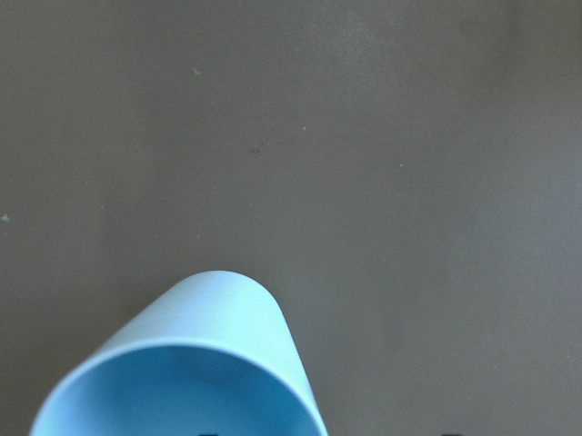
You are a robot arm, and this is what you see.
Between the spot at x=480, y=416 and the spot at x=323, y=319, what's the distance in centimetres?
8.6 centimeters
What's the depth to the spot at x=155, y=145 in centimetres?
19.1 centimeters
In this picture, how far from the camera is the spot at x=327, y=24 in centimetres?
19.2 centimeters
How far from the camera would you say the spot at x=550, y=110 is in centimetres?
19.3 centimeters
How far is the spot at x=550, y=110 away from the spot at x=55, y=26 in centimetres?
23.0 centimeters
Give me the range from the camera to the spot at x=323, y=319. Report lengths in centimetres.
19.3 centimeters
